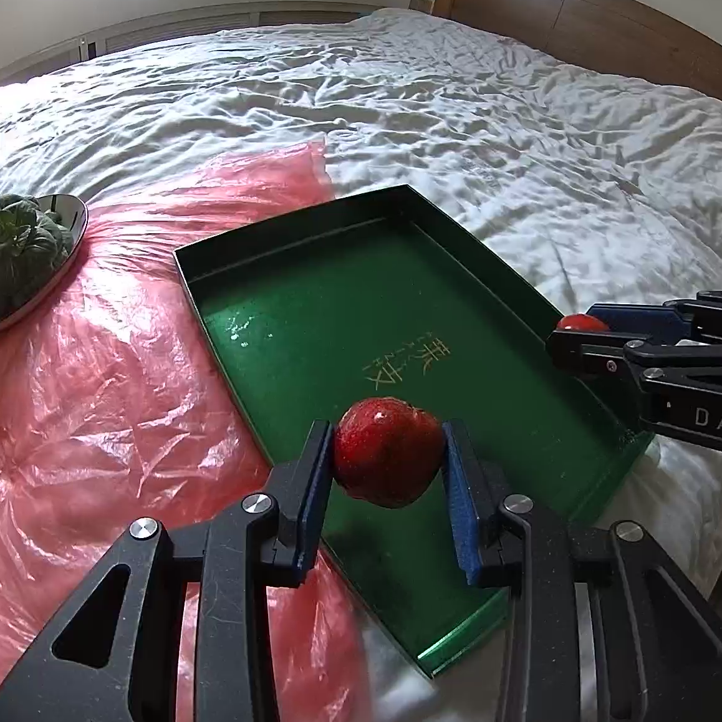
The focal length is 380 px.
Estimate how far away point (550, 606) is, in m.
0.045
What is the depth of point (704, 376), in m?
0.083
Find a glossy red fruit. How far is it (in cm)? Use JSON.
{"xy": [387, 444], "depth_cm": 9.9}
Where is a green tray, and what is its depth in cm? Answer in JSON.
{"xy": [335, 303], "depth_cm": 27.5}
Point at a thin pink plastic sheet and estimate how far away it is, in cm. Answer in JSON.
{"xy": [113, 422], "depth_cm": 17.1}
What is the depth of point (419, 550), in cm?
17.7
